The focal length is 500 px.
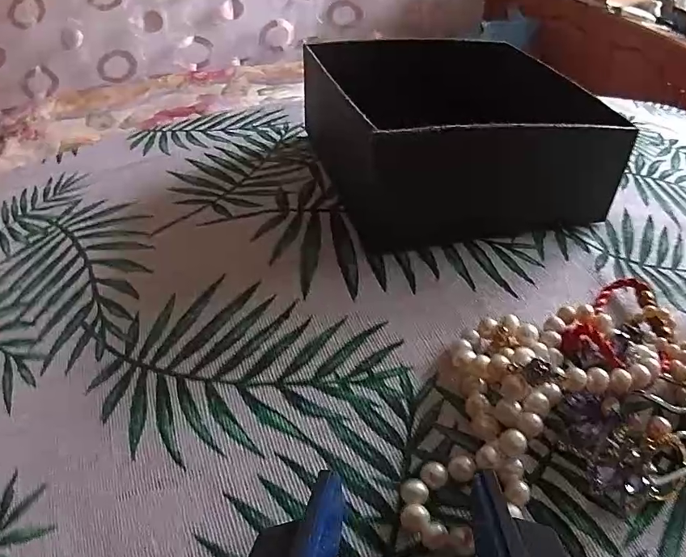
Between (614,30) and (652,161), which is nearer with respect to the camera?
(652,161)

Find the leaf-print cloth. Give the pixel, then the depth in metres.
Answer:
[101,369], 0.161 metres

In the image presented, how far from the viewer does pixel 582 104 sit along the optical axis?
0.221 m

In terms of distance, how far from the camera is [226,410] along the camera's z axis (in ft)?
0.486

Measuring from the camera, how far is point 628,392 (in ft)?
0.422

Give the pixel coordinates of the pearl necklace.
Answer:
(493, 413)

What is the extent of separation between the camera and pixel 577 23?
1.494m

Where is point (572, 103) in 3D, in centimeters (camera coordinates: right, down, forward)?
(11.4, -9.5, 22.8)

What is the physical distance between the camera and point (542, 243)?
21.2 centimetres

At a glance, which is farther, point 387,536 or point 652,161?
point 652,161

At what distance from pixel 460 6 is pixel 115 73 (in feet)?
4.797

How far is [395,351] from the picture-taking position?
0.165 metres

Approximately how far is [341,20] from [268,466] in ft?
6.860

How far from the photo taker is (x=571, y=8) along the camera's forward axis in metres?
1.501

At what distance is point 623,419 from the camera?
12.5 cm

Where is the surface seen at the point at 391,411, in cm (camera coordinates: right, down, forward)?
(1.4, 4.0, 14.7)

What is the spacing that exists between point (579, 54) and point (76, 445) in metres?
1.885

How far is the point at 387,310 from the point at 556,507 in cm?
9.0

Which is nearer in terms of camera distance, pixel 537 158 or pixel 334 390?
pixel 334 390
